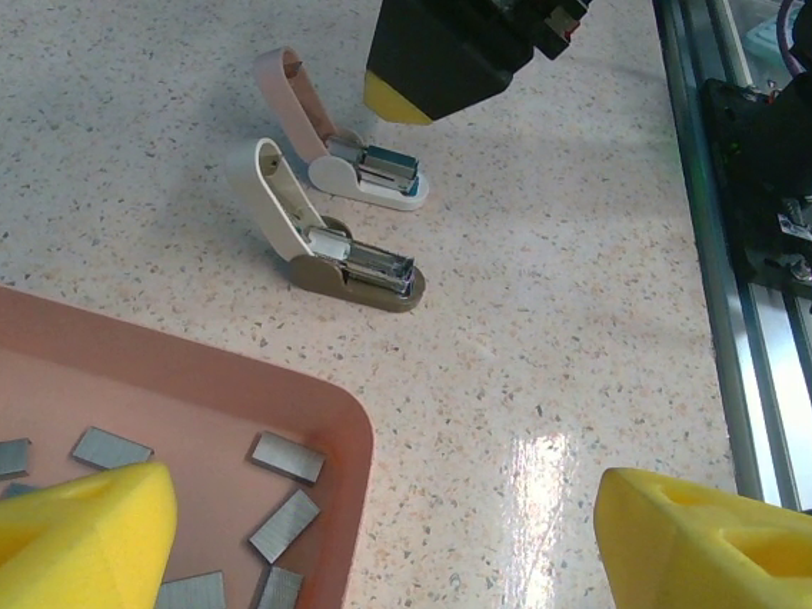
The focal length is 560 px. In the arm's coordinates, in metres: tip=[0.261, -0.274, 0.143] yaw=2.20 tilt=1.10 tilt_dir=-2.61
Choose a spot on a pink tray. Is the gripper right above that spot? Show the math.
Pink tray: pixel (15, 365)
Going straight down, the gripper lands at: (322, 585)
Gap right in the image ≈ -0.127 m
Gap up in the image ≈ 0.077 m
Image right, in the arm's axes = (cos(yaw), sin(yaw)) = (cos(2.20), sin(2.20)) = (-0.589, 0.808)
Image up, in the arm's axes = (-sin(yaw), cos(yaw)) = (-0.808, -0.589)
Move = gap right * image right + gap up * image up = -0.127 * (-0.589, 0.808) + 0.077 * (-0.808, -0.589) = (0.013, -0.148) m
Goal = tip + move = (0.261, -0.274) + (0.013, -0.148) = (0.274, -0.422) m
Distance to move = sqrt(0.013^2 + (-0.148)^2) = 0.149 m
Lined up (within 0.02 m)? 0.149 >= 0.02, so no
